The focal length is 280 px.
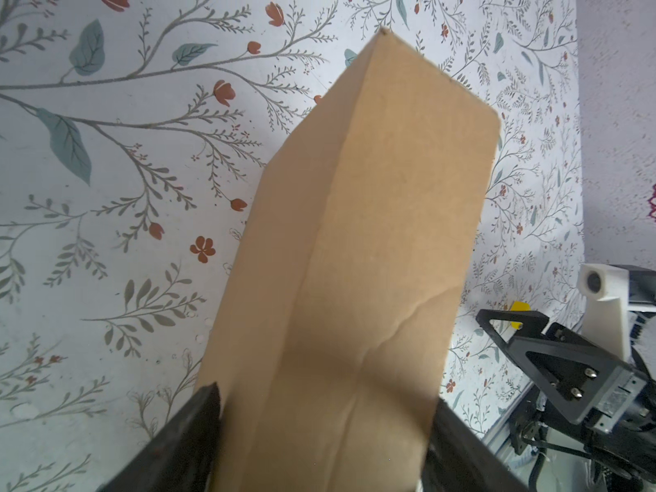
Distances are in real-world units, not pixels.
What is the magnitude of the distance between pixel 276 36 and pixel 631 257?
0.800 meters

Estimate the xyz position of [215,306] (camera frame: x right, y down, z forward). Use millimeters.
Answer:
(-80, 39, 192)

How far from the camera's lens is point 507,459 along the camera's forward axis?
1.455 feet

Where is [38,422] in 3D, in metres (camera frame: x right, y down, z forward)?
(-0.161, 0.092, 0.147)

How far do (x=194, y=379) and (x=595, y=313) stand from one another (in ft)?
1.225

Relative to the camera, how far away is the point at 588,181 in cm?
60.7

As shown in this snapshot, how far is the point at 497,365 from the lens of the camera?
0.408 meters

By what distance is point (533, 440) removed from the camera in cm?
45.8

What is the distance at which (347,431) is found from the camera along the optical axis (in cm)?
6.8

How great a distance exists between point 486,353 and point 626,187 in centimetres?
48.9

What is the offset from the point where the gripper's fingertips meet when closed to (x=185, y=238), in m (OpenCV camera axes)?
(-0.091, -0.055, 0.084)

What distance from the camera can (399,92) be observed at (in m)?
0.073

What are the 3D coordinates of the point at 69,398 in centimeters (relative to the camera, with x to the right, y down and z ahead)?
(-14.9, 8.2, 15.4)

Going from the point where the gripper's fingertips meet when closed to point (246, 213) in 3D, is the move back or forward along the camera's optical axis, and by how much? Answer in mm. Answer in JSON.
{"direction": "forward", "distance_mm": 104}

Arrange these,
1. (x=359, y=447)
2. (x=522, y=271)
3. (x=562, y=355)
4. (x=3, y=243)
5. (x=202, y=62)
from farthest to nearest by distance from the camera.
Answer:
(x=522, y=271), (x=562, y=355), (x=202, y=62), (x=3, y=243), (x=359, y=447)

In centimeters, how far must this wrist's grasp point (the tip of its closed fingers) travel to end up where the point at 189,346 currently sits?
12.8

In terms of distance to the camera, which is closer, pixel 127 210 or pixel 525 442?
pixel 127 210

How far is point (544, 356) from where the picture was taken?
0.277m

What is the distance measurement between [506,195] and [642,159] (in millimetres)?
396

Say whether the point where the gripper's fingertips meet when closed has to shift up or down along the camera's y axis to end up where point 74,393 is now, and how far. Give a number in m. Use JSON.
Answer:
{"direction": "down", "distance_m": 0.031}

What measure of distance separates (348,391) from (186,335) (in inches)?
6.09

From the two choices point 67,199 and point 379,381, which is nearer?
point 379,381

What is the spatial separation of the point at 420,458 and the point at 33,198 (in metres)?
0.207

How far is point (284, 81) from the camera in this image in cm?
20.7

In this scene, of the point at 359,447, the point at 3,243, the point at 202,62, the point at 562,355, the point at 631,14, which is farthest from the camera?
the point at 631,14

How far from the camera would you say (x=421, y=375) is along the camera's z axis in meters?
0.076
